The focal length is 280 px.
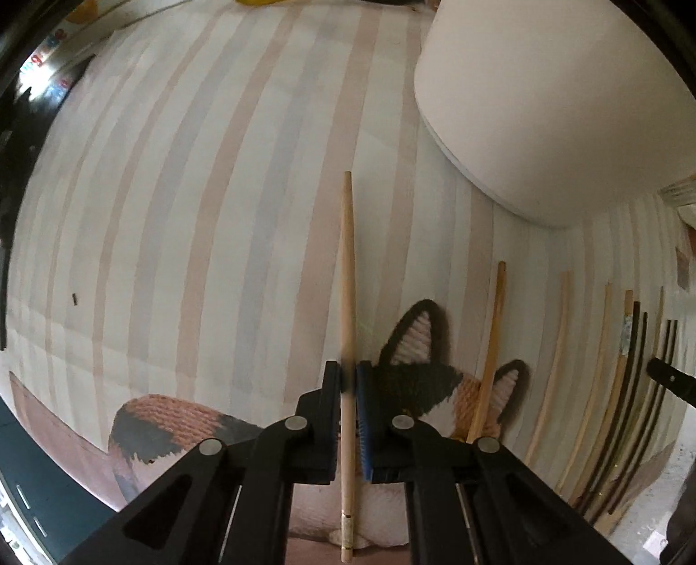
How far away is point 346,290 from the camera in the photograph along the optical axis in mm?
132

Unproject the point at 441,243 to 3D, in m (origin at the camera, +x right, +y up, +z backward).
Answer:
(0.054, 0.023, -0.154)

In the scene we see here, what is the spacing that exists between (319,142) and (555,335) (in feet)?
0.679

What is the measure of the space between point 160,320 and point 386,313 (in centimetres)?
13.8

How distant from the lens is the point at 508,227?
15.9 centimetres

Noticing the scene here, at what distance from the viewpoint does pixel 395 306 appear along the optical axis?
14.6 centimetres

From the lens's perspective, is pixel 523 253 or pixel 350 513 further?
pixel 523 253

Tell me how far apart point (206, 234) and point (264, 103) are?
0.337 feet

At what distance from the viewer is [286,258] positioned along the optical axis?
0.151 meters

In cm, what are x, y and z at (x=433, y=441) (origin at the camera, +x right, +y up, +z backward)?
(2.5, -4.5, -6.8)

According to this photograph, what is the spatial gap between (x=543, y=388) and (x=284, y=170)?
229mm

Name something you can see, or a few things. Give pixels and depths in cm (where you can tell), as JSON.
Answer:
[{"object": "light wooden chopstick", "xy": [347, 278], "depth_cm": 13.3}, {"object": "striped mat", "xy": [198, 224], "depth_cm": 15.0}, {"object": "large white container", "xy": [559, 103]}]

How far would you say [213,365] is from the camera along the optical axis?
0.144 metres

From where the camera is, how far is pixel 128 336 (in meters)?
0.142

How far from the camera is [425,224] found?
15.6 cm

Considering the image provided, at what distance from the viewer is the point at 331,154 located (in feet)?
0.515

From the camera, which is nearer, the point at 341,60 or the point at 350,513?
the point at 350,513

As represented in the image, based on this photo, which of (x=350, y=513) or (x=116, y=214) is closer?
(x=350, y=513)
